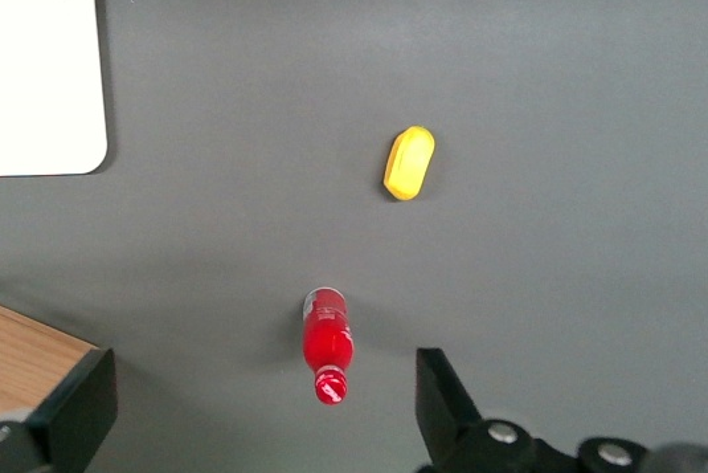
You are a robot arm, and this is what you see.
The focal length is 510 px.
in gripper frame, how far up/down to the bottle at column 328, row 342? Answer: 14.0 cm down
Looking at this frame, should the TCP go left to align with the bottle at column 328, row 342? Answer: no
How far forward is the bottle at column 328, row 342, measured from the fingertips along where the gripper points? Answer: roughly 31.7 cm
